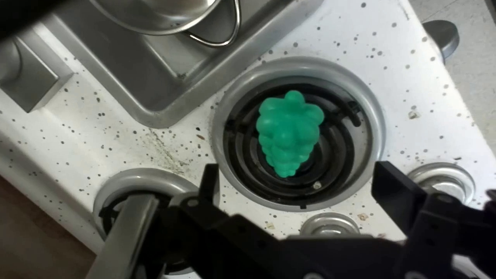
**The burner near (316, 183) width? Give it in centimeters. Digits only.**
9.6

